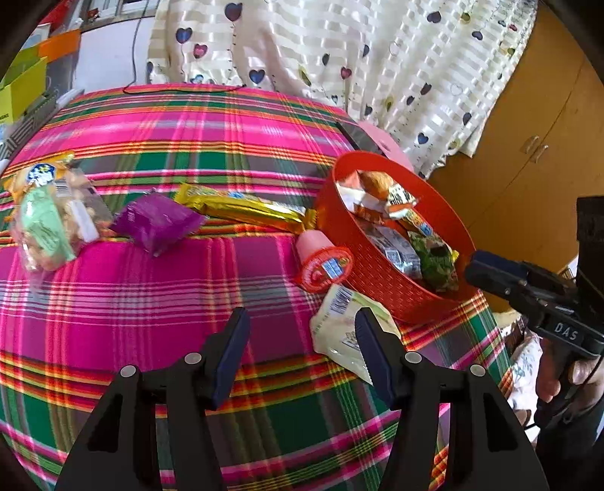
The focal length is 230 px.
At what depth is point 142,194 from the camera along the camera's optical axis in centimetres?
18.5

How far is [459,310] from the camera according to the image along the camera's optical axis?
0.245m

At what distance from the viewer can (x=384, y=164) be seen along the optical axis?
0.295 metres

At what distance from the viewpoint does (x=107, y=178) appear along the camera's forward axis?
0.178 metres

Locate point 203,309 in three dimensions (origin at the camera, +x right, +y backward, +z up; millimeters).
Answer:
(-68, -150, -40)

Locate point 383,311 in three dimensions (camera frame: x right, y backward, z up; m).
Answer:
(0.070, -0.183, -0.048)

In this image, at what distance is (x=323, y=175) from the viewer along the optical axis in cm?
30.5

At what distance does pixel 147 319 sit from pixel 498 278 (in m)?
0.247

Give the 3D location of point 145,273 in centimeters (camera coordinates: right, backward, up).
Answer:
(-11.7, -14.7, -1.5)

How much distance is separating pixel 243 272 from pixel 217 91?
45.6 centimetres

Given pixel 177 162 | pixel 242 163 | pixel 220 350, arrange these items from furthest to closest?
pixel 242 163 → pixel 177 162 → pixel 220 350

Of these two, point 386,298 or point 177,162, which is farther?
point 177,162

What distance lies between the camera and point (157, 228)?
0.138 m

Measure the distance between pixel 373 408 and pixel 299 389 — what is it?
0.064m

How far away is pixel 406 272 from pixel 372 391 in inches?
4.32

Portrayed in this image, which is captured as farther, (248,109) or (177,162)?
(248,109)

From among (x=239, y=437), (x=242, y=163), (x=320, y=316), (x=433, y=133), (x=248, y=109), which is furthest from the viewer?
(x=433, y=133)

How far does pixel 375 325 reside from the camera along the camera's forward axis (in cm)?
9.7

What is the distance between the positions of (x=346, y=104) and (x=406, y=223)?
25.18 inches

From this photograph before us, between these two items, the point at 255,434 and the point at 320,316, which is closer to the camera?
the point at 255,434

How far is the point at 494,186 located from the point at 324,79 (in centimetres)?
77.5

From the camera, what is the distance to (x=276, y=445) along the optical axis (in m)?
0.111

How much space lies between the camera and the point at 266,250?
0.199 meters
